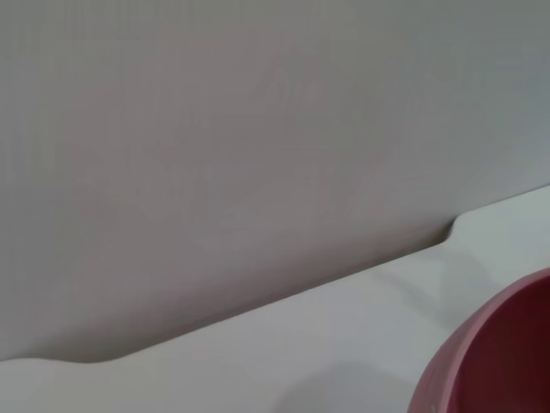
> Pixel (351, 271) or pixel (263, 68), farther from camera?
Pixel (351, 271)
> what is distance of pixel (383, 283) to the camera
Approx. 41.9 cm
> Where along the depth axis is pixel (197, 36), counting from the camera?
Approx. 24.3 cm
